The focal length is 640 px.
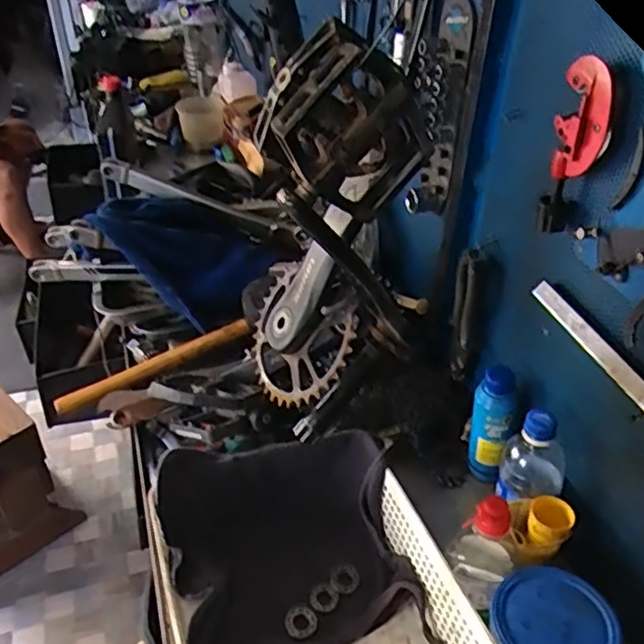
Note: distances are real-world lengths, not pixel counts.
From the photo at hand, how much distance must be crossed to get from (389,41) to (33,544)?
1.451 meters

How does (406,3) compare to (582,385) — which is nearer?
(582,385)

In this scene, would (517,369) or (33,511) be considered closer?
(517,369)

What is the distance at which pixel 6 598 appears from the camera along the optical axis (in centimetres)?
152.3

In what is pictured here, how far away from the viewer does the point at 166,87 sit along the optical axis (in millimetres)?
1779

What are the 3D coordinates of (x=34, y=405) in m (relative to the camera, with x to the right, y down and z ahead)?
(-0.879, 0.256, 1.959)

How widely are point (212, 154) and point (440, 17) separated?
89.1cm

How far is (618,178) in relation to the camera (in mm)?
528

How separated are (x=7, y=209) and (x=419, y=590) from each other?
6.842 feet

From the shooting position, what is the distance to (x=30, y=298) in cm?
150.4

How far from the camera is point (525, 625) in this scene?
1.750 feet

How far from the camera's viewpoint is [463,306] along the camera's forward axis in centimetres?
76.7

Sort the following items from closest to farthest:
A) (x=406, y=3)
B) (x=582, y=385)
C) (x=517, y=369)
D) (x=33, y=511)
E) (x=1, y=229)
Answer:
(x=582, y=385)
(x=517, y=369)
(x=406, y=3)
(x=33, y=511)
(x=1, y=229)

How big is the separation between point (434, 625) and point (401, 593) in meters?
0.041

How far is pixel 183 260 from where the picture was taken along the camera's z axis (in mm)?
919

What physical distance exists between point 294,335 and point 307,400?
5.7cm

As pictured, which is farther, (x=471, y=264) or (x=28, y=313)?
(x=28, y=313)

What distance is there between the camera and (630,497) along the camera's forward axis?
584 millimetres

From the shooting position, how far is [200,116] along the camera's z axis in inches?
59.09

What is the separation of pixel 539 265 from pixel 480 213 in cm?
11.1

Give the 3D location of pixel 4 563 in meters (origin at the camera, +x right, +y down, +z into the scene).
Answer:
(-0.772, 0.587, 1.559)

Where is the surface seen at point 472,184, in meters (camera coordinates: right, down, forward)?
(0.175, -0.159, 0.744)

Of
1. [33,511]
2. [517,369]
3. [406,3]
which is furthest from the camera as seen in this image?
[33,511]
